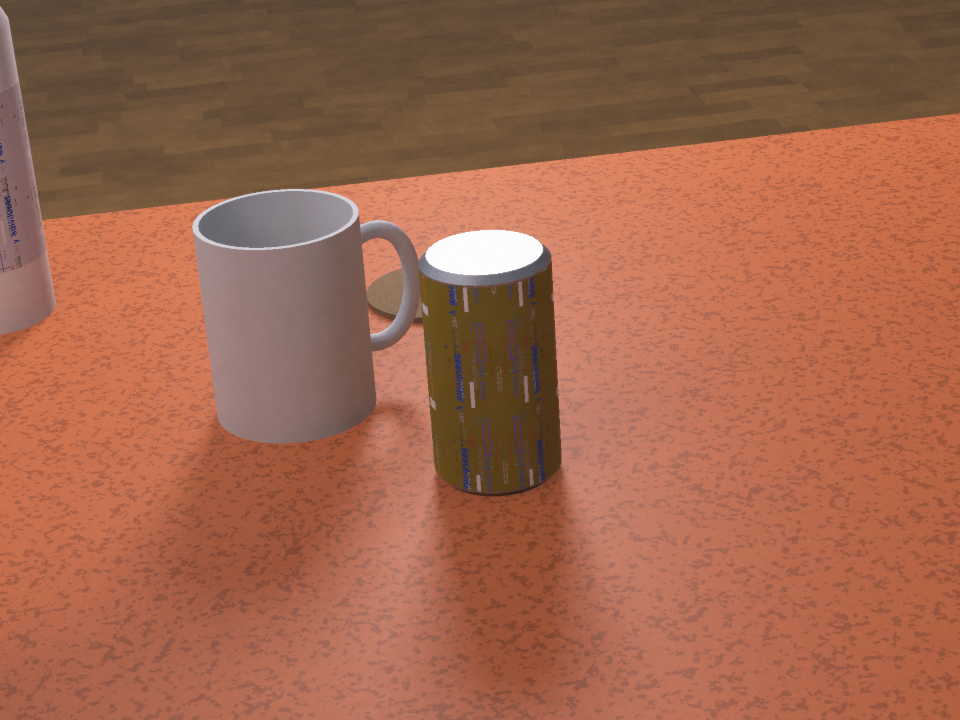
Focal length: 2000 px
Query: Out of the can @ <491, 361> and pixel <3, 182>, which one is the farther away?
Result: Pixel <3, 182>, by depth.
Query: Out of pixel <395, 189> and pixel <8, 418>, which one is the farther away?
Result: Pixel <395, 189>, by depth.
Query: Out of pixel <391, 296> and the mug @ <294, 312>, which one is the farther away?
Result: Pixel <391, 296>, by depth.
Query: Measure the mug @ <294, 312> to the can @ <491, 361>, straight line. In inches, please.
Result: The distance is about 5.1 inches.
Query: i need the depth for pixel <394, 336>
In inches, please.
Result: 44.5 inches or so.
Query: How far from the camera would you say pixel <477, 398> is, in inches?
Result: Roughly 38.9 inches from the viewpoint.
